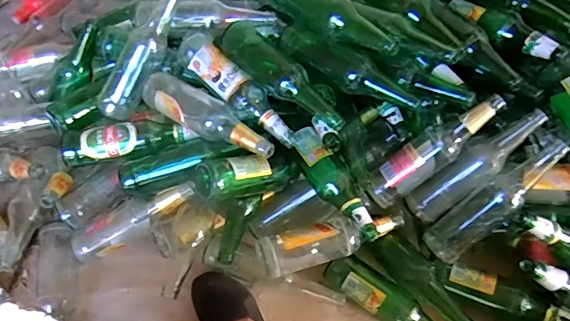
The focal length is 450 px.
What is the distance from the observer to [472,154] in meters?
0.77

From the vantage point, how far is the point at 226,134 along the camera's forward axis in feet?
2.42

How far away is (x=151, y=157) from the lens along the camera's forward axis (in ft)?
2.62

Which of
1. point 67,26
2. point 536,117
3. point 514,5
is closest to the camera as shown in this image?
point 536,117

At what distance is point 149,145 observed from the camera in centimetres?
79.3

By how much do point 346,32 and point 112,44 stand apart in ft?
1.44

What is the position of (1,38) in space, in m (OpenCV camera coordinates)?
(-0.658, -0.282, 1.051)

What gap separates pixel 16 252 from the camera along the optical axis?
76.9 cm

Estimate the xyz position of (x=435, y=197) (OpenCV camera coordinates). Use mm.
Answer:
(259, 65, 784)

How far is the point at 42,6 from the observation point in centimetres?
110.5

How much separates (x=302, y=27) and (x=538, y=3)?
1.373 feet

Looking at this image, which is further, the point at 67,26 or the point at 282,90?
the point at 67,26

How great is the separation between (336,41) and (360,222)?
29.5 cm

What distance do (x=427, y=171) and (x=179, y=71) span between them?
1.561 feet

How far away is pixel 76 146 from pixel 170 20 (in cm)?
27.2

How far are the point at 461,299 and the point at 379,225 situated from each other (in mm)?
182

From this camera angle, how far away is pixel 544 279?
69.2 centimetres

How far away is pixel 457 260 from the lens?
2.582 ft

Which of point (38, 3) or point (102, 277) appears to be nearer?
point (102, 277)

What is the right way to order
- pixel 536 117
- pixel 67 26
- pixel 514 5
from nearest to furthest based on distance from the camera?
pixel 536 117, pixel 514 5, pixel 67 26

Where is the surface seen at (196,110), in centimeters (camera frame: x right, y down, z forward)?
(-15.6, -8.7, 80.0)

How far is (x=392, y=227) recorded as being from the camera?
782 millimetres

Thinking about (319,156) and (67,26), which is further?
(67,26)
